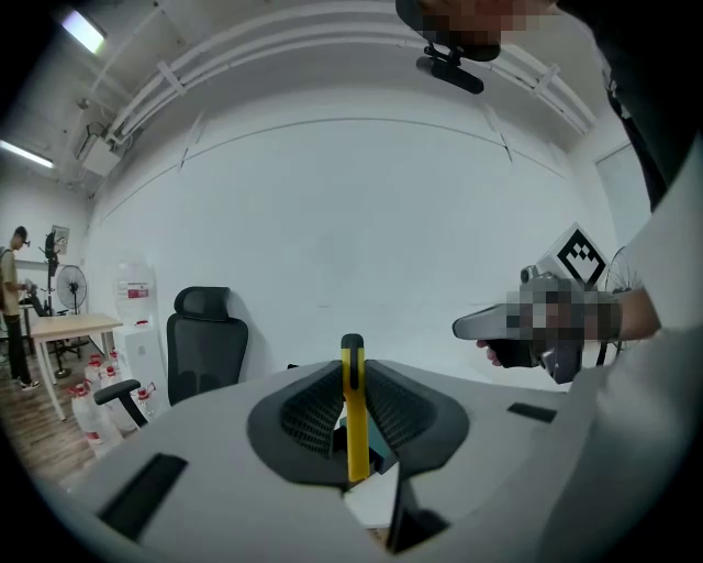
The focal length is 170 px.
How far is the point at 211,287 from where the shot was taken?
716 millimetres

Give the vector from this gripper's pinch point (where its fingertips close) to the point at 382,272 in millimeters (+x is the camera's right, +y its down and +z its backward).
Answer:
(135, -96, -628)

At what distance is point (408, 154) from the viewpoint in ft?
2.441

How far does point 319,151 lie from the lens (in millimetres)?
761

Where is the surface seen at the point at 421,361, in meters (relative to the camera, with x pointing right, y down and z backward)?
(0.337, 0.383, -0.719)

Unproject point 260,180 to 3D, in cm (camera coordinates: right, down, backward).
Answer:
(-49.7, -55.7, -76.9)

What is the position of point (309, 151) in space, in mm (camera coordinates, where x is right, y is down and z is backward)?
(-230, -719, -763)

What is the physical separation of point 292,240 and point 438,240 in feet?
2.299

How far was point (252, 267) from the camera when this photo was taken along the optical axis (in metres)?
0.759

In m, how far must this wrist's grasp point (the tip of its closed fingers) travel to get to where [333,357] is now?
0.695

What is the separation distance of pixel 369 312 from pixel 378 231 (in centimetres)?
37.5

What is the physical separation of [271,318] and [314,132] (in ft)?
3.490

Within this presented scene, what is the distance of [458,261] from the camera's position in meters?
0.728

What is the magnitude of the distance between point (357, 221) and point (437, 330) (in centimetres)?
64.1

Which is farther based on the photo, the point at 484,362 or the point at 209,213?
the point at 209,213

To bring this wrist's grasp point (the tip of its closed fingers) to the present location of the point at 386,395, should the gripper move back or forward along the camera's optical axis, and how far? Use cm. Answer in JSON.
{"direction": "back", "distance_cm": 2.6}

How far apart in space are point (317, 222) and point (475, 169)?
96.2 centimetres

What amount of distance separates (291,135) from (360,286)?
0.978 meters

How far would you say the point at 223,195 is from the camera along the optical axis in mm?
777

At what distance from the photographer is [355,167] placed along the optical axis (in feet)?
2.466

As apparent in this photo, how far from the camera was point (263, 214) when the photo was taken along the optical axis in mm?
764

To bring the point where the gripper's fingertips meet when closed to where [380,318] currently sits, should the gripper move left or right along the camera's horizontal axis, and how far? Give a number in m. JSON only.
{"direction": "right", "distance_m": 0.126}

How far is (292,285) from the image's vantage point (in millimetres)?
750
